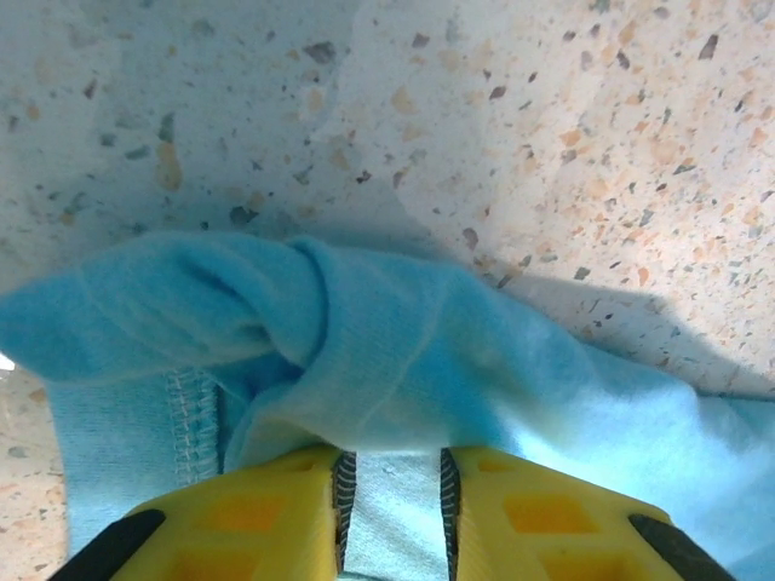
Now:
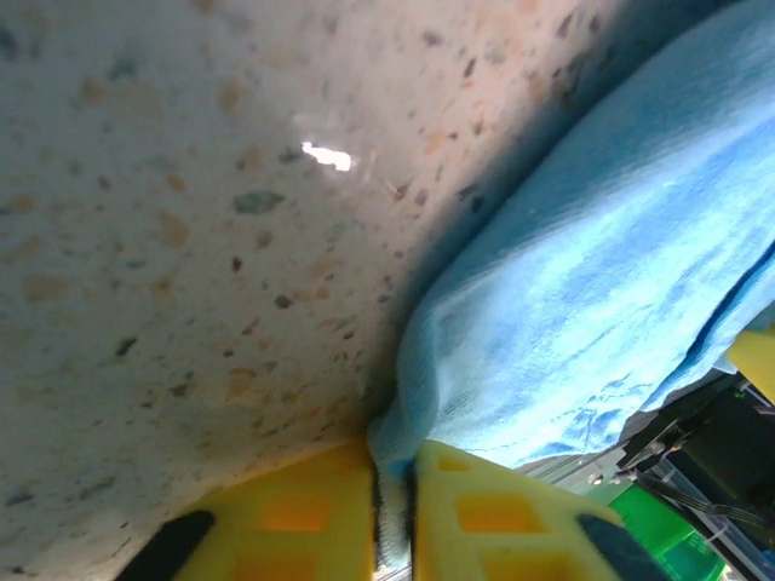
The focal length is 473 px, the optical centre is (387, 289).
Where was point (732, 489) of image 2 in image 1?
out of view
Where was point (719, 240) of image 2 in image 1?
out of view
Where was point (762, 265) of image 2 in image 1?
out of view
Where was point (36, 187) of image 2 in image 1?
out of view
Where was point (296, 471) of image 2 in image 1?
on the gripper
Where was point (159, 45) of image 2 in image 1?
out of view
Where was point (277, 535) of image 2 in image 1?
on the gripper
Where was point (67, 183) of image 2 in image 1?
out of view
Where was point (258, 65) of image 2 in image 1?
out of view
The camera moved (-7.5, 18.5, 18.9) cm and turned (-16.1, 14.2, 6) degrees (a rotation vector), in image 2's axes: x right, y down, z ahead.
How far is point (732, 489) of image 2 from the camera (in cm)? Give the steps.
Same point in image 1: out of view, so can't triangulate
Depth ~ 35.5 cm
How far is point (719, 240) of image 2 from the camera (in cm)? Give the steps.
Same point in image 1: out of view, so can't triangulate
Depth ~ 11.0 cm
